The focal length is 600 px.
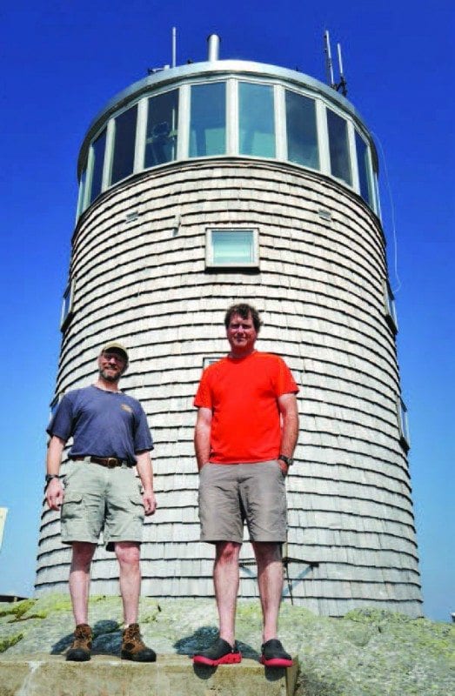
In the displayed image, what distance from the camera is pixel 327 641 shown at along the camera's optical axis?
4219 mm

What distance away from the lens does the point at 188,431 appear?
21.9 ft

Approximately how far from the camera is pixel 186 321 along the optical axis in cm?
727

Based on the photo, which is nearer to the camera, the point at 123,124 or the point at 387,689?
the point at 387,689

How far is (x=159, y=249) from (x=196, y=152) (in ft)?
5.48

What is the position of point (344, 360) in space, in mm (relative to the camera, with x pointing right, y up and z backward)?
(1457, -158, -7477)

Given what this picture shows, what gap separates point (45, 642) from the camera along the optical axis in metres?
4.25

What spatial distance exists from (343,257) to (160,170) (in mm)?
2848

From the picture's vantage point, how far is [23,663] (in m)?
2.62

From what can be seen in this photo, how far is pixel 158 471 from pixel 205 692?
4087mm

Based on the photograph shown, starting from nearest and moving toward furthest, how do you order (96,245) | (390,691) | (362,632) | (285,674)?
(285,674)
(390,691)
(362,632)
(96,245)

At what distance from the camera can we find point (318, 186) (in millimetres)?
8484

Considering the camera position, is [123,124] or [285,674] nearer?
[285,674]

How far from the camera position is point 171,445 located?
262 inches

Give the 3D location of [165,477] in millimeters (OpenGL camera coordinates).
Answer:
(-672, -1405, -6504)

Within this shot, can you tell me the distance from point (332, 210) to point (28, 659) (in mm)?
7093

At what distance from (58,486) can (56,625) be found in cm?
206

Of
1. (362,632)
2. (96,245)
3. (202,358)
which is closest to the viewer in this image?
(362,632)

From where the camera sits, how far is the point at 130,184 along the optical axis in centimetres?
865

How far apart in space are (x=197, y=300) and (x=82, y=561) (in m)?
4.60

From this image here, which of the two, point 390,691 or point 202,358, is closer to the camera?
point 390,691

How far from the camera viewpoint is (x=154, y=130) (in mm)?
9039

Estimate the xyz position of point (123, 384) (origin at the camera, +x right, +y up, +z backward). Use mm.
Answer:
(-1264, -448, -7242)
